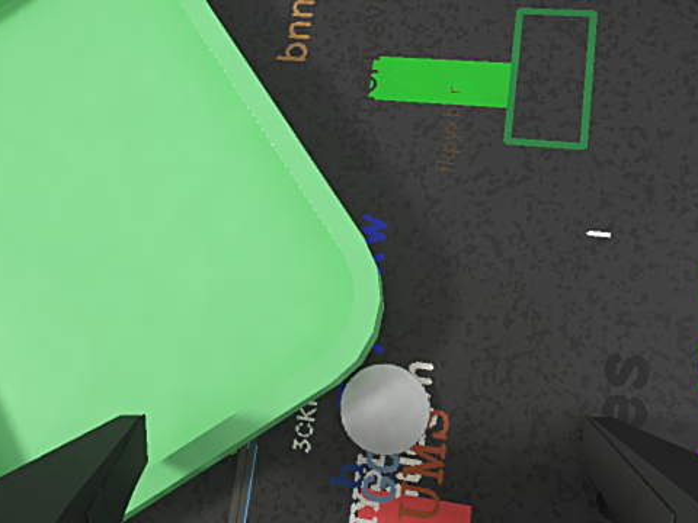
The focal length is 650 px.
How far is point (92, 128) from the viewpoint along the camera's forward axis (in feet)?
0.55

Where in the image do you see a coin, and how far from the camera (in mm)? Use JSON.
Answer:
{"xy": [384, 408], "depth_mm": 145}

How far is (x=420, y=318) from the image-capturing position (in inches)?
5.91

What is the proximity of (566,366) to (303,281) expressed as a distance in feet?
0.20

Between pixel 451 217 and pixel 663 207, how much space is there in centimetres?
4.6

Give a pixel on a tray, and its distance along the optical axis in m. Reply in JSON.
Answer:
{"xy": [93, 236], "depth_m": 0.161}

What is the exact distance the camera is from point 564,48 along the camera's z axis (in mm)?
159

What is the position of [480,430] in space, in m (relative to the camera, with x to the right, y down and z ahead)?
(0.028, 0.037, 0.144)

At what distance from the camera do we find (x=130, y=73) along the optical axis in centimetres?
16.9

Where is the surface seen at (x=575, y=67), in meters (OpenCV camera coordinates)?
(0.053, -0.046, 0.158)

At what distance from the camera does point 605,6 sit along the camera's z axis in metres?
0.16

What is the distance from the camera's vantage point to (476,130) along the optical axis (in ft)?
0.52

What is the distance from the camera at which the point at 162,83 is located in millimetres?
167

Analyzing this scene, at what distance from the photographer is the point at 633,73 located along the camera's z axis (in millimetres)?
156

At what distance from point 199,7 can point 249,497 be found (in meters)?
0.12

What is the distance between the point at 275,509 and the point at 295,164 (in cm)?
7.7
